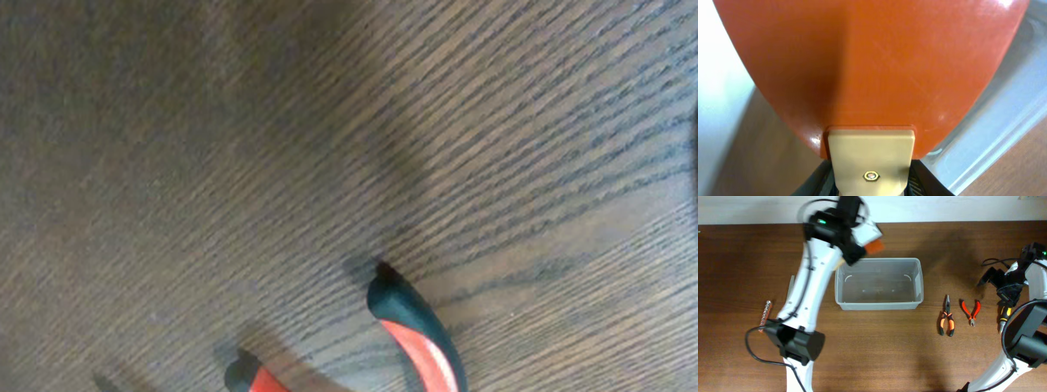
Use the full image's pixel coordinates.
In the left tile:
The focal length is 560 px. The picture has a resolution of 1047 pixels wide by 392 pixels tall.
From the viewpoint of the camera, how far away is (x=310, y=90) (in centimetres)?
14.4

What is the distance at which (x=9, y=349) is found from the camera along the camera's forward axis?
0.688 ft

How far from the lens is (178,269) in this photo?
17.6cm

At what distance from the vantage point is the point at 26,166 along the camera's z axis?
0.173 metres

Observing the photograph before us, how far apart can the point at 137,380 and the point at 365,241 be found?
10.7cm

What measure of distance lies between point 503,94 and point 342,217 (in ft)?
0.175

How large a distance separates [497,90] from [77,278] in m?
0.147

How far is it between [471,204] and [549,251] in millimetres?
25

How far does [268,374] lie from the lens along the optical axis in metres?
0.181

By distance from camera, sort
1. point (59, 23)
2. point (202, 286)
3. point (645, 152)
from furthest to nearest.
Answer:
point (202, 286) → point (59, 23) → point (645, 152)

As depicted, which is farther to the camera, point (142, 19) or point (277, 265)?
point (277, 265)

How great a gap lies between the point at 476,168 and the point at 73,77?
4.40 inches

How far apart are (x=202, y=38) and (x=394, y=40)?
49mm

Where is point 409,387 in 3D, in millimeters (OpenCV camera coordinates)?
(20, 61, 175)

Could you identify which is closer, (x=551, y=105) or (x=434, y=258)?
(x=551, y=105)

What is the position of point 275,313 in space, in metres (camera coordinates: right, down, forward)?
(-0.023, 0.037, 0.175)

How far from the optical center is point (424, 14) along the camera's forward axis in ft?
0.428

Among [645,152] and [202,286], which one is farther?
[202,286]

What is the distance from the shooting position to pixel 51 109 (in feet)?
0.534

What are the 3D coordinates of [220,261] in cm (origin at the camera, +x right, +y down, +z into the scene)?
(-3.9, 2.0, 17.2)

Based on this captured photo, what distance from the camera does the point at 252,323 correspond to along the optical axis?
179mm

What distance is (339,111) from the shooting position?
0.473ft

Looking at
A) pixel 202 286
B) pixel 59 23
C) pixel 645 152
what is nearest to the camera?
pixel 645 152
